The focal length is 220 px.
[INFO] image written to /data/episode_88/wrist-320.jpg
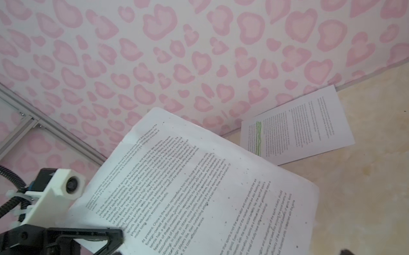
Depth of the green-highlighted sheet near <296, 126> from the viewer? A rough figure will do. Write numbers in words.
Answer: fifty-six centimetres
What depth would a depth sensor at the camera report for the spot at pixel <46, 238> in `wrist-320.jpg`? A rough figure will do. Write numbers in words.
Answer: twenty-four centimetres
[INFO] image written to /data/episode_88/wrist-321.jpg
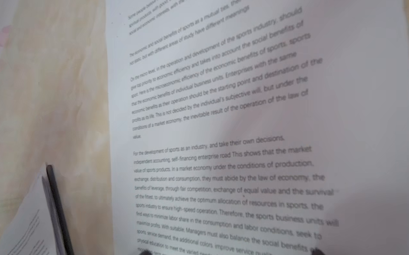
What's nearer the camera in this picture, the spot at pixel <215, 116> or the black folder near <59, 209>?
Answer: the spot at pixel <215, 116>
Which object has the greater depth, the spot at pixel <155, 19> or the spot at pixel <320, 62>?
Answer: the spot at pixel <155, 19>
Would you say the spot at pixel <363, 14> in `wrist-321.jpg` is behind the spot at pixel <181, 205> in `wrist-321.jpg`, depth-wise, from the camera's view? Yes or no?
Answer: no
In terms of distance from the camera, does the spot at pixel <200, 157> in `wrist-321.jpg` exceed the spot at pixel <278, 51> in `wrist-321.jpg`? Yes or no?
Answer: yes
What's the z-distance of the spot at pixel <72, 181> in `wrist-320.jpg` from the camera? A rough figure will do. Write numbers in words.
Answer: thirty centimetres
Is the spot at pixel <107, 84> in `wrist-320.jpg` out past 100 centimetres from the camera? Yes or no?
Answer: no
